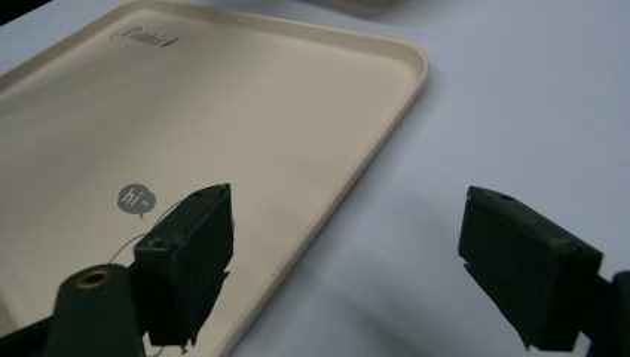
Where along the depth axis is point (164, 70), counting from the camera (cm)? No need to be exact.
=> approximately 29 centimeters
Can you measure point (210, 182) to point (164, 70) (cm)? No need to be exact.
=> approximately 15 centimeters
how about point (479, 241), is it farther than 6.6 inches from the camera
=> no
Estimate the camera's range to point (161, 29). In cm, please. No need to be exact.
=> approximately 34 centimeters
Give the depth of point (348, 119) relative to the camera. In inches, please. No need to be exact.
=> approximately 8 inches
